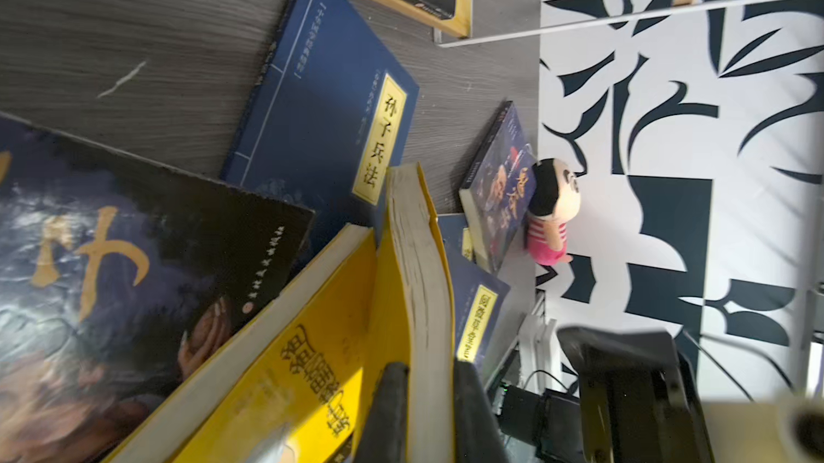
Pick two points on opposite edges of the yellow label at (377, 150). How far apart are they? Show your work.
Physical size ≈ 9.0 cm
Edge pixels: (364, 199), (397, 84)
Size in the image = √((397 - 364)² + (199 - 84)²) = 120 px
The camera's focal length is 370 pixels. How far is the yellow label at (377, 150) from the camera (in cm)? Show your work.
Distance = focal length · physical size / size in the image = 370 · 9.0 / 120 = 27.8 cm
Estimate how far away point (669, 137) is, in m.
0.67
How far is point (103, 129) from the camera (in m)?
0.15
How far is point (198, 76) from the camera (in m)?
0.17
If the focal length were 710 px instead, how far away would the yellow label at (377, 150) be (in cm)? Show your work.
Distance = focal length · physical size / size in the image = 710 · 9.0 / 120 = 53.2 cm
